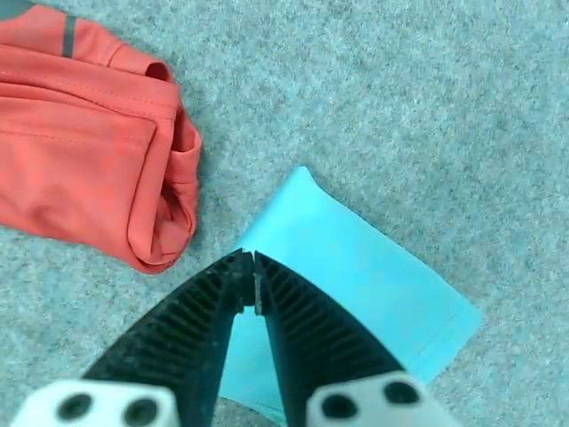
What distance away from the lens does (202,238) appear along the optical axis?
9.57 inches

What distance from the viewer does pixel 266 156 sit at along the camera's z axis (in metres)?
0.240

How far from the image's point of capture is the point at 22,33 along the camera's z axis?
0.187m

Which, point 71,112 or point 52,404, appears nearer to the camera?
point 52,404

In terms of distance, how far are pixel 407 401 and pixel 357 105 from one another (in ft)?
0.647

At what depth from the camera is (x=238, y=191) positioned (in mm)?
241

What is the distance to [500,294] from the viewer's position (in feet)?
1.000

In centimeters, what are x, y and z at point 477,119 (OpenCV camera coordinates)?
(13.0, -5.8, 26.6)

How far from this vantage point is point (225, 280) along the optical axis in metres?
0.116

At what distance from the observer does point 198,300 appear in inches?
4.24

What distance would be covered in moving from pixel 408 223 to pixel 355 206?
41mm

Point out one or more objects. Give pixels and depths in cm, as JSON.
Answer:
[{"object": "blue-green shirt", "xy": [356, 294], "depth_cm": 25.1}]

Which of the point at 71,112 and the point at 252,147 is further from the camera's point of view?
the point at 252,147

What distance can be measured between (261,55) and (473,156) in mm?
155

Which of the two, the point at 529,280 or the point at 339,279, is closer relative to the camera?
the point at 339,279

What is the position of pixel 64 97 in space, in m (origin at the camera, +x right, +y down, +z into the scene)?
(-0.103, -0.053, 0.194)

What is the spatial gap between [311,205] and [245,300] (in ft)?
0.374

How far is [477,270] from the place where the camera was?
29.5 centimetres
